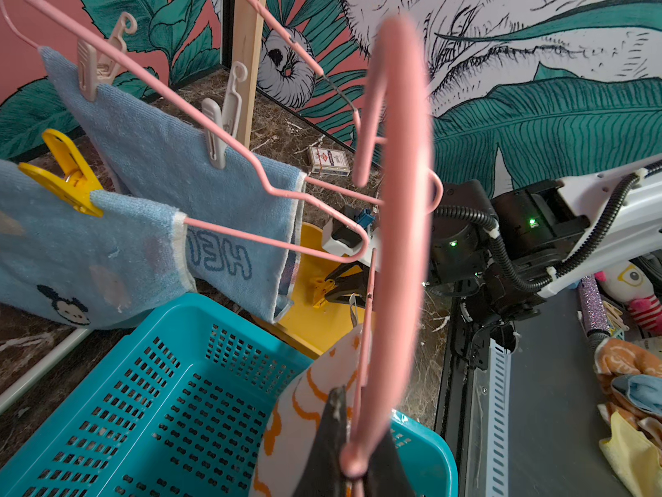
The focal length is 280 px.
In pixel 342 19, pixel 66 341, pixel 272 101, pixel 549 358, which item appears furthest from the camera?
pixel 272 101

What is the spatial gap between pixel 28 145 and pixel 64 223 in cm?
41.3

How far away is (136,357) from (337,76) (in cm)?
65.5

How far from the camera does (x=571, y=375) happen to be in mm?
535

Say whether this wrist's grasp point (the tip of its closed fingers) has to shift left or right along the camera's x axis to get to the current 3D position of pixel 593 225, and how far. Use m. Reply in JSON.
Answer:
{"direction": "right", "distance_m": 0.245}

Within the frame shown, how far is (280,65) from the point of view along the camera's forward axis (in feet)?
2.336

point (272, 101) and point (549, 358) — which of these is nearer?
point (549, 358)

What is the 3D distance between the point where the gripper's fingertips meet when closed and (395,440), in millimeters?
259

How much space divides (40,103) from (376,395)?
0.642 metres

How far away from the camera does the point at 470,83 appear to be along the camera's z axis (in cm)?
55.8

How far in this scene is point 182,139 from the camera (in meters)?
0.241

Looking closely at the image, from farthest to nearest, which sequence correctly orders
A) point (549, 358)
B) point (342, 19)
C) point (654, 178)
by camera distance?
point (342, 19) > point (549, 358) > point (654, 178)

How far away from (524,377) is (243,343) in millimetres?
507

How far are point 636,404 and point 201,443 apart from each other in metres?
0.700

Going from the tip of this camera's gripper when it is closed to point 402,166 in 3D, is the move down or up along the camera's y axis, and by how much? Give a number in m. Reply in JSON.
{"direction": "up", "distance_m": 0.060}

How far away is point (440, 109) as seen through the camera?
0.612m

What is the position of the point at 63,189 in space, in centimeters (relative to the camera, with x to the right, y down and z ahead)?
(-14.4, -3.0, 15.8)

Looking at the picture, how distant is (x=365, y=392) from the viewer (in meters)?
0.060

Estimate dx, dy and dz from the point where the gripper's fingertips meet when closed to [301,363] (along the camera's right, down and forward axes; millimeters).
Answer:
(-36, 64, 200)

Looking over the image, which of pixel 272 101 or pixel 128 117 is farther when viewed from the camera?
pixel 272 101

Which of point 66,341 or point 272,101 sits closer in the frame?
point 66,341

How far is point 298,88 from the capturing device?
728 mm

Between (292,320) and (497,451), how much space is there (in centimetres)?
36.6

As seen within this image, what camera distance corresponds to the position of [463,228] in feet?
0.758

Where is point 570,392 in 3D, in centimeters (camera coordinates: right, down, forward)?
(46.2, 25.9, 51.2)

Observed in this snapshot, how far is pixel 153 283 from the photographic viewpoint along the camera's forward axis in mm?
228

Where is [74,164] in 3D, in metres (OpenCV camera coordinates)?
(-0.148, -0.046, 0.169)
